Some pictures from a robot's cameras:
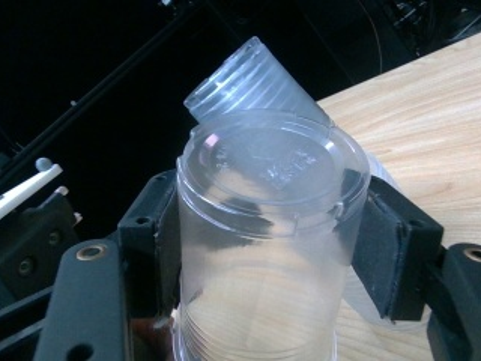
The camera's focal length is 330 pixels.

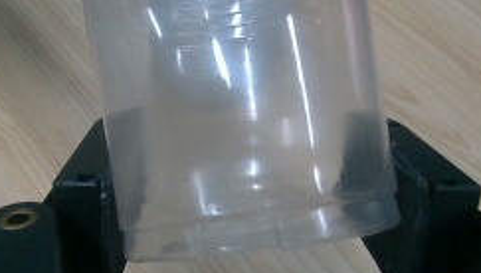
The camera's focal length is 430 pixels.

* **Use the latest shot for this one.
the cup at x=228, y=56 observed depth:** 7.1 centimetres
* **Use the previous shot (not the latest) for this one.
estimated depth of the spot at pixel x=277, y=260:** 8.7 centimetres
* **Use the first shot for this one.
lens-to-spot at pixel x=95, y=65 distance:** 115.0 centimetres
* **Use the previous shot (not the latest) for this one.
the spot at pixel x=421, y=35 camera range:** 161.1 centimetres
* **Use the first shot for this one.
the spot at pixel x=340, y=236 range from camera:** 8.8 centimetres
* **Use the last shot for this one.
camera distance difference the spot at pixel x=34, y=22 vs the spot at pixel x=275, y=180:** 18.9 centimetres
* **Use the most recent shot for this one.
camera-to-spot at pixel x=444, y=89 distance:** 29.3 centimetres
